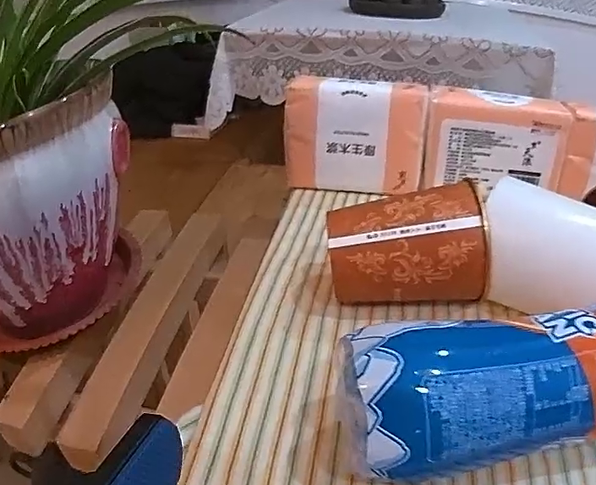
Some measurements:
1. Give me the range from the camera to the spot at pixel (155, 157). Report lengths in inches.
51.1 in from the camera.
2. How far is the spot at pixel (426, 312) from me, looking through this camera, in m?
Looks like 0.300 m.
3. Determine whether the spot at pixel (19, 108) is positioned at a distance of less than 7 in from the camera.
no
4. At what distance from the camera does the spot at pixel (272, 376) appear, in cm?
Depth: 26.5 cm.
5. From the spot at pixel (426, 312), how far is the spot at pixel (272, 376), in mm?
Just about 101 mm.
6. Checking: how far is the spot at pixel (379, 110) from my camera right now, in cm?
It's about 39.2 cm away.
